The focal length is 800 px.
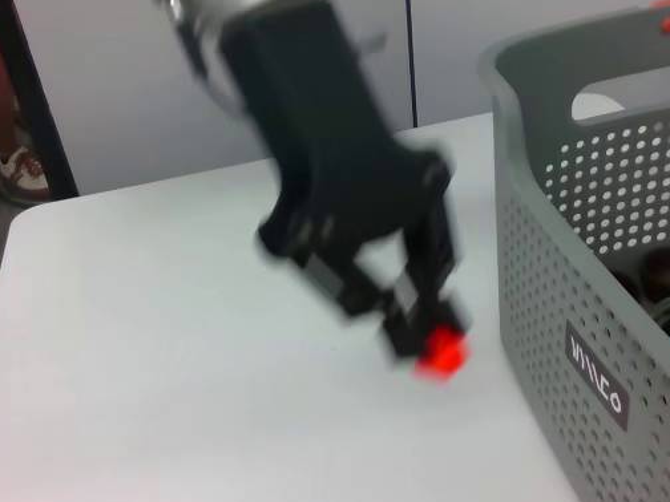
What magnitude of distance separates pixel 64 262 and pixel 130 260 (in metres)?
0.060

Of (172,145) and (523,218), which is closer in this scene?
(523,218)

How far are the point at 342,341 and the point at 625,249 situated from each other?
19.9 cm

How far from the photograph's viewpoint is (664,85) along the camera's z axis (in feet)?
2.903

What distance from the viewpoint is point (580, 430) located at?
392 mm

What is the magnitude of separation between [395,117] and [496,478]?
0.569 meters

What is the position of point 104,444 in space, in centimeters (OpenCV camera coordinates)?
(-14.4, 12.1, 50.3)

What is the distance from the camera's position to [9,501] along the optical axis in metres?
0.475

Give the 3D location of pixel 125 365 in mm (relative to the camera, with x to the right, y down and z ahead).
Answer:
(-146, 80, 561)

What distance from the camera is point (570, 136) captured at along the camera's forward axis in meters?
0.491

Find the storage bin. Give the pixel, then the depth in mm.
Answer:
(628, 264), 551 mm

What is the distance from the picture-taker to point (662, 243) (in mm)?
549

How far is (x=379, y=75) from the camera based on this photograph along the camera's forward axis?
90.9 centimetres

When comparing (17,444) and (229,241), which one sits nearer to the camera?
(17,444)

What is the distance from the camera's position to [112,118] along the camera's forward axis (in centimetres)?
84.9

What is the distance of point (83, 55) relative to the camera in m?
0.809

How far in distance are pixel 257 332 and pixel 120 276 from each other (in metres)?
0.147

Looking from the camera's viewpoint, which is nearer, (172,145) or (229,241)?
(229,241)
